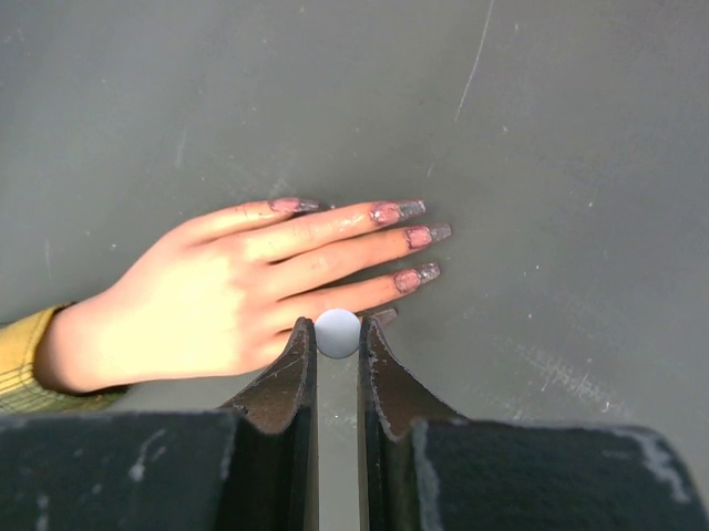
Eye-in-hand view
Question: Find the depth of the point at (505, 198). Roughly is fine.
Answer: Close to 21 cm.

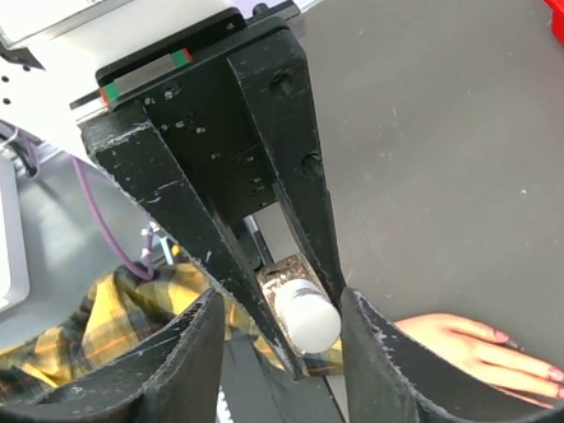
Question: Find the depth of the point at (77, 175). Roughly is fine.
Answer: Close to 78 cm.

